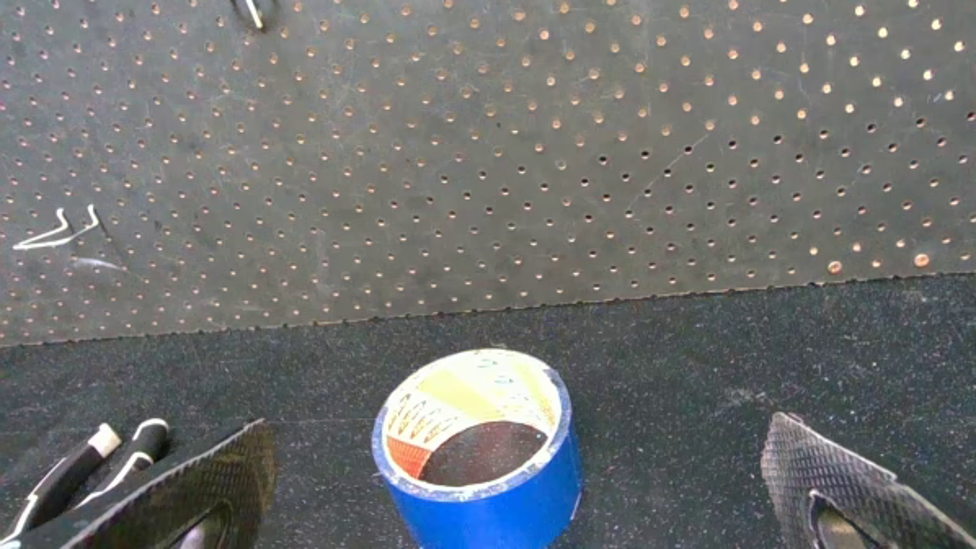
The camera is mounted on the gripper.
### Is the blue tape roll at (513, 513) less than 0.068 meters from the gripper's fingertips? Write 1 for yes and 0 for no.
0

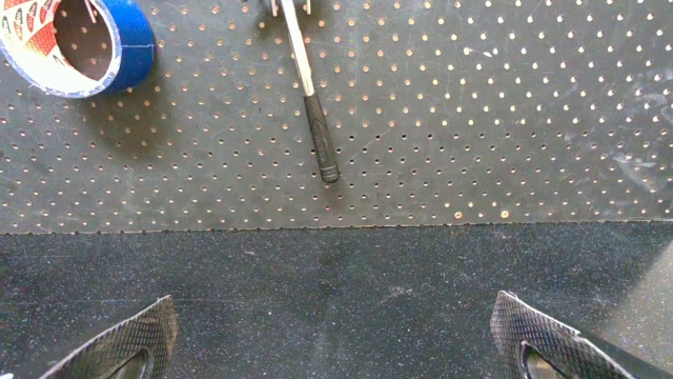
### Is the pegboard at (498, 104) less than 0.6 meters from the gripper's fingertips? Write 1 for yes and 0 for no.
1

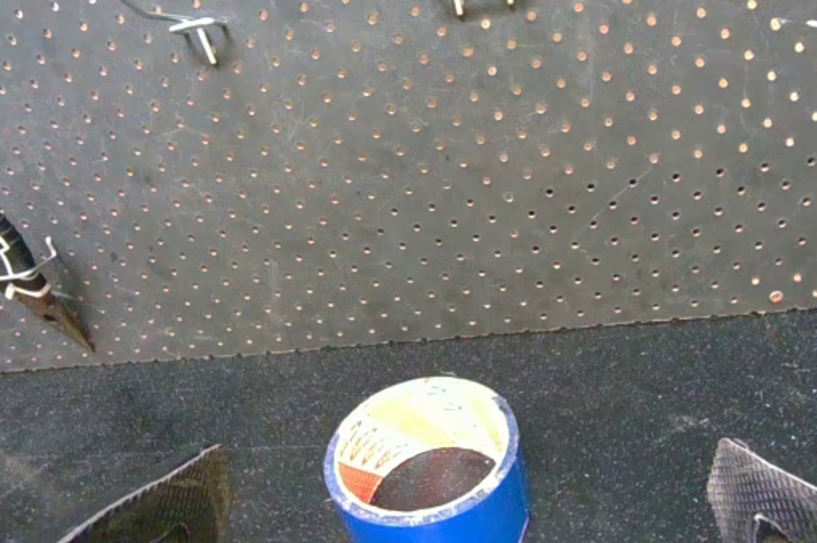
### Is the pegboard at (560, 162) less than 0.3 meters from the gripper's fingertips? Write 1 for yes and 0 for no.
1

